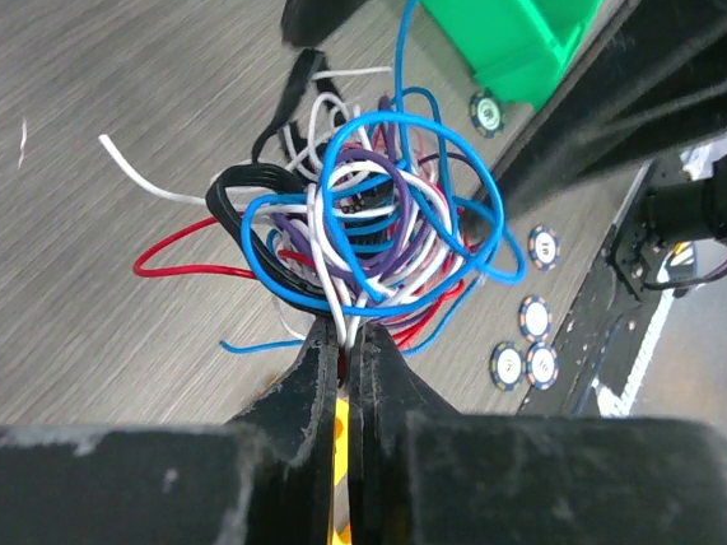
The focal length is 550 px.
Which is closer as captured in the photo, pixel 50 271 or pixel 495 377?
pixel 50 271

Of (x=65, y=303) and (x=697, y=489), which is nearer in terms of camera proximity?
(x=697, y=489)

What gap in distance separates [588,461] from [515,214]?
118 mm

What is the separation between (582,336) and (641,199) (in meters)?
0.18

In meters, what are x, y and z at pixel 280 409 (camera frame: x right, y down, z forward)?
(-0.013, 0.021, 0.084)

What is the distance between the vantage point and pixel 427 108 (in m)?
0.43

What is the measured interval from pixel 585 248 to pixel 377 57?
276 mm

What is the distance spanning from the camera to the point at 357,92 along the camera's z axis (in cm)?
39.5

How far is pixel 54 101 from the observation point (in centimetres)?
28.2

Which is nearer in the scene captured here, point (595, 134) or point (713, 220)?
point (595, 134)

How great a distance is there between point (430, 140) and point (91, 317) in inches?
10.79

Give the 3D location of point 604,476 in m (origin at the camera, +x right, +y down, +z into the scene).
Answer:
(0.014, 0.012, 0.032)

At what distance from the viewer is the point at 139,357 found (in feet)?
0.96

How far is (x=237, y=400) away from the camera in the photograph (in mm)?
323

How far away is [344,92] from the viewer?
388 mm

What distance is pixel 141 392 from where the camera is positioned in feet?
0.96

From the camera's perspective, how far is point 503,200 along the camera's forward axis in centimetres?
13.7
